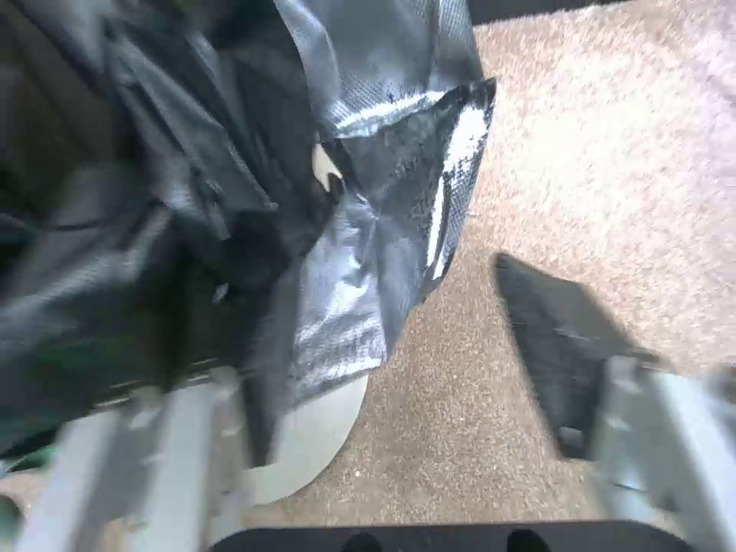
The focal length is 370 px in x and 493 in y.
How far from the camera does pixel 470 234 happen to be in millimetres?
380

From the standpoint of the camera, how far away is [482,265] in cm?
36.6

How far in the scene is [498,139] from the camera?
42.2 centimetres
